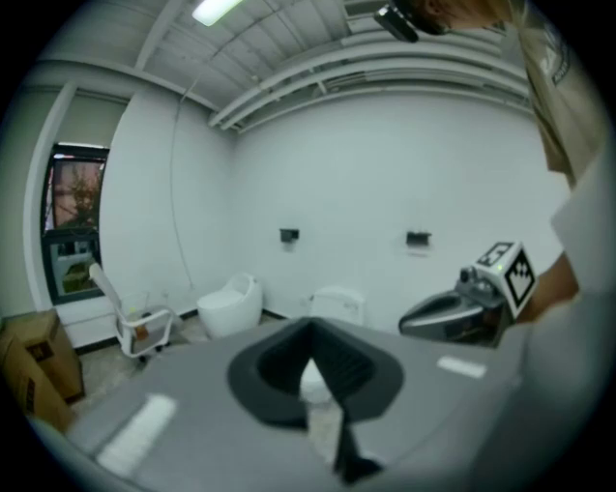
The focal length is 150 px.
Operator: More than 200 centimetres between the camera and the rounded toilet near column 231, row 306?
a) Yes
b) No
Robot: b
Operator: Determine whether point column 184, row 197 is positioned farther from the camera than point column 255, row 135.
a) Yes
b) No
Robot: b
Operator: How far does the camera sit from the squarish toilet near column 337, row 303?
a) 189 centimetres
b) 51 centimetres
c) 98 centimetres
Robot: c
Operator: How far from the camera would you say point column 362, row 257 is?
a) 67 centimetres
b) 117 centimetres
c) 206 centimetres
d) 361 centimetres
Robot: b
Operator: Estimate the real-world distance between point column 184, row 197 and the rounded toilet near column 231, row 306.
a) 132 centimetres
b) 63 centimetres
c) 91 centimetres
Robot: a
